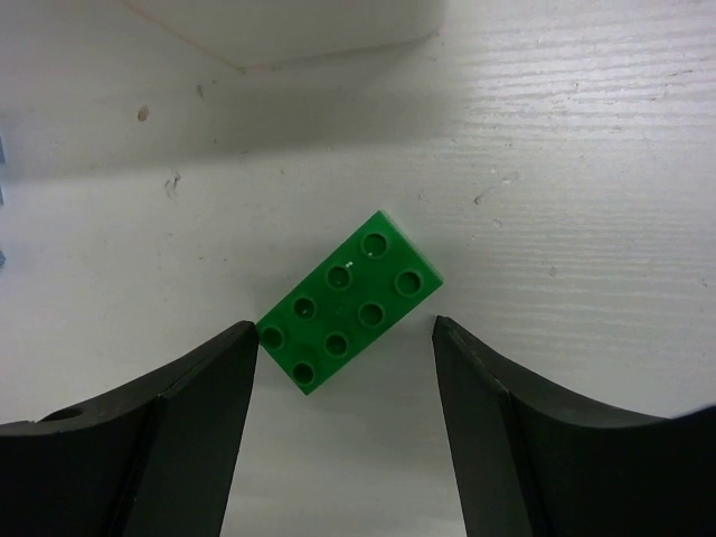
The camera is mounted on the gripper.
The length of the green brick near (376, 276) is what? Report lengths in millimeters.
62 mm
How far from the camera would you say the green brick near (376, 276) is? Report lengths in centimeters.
14.2 cm
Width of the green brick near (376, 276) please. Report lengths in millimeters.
30 mm
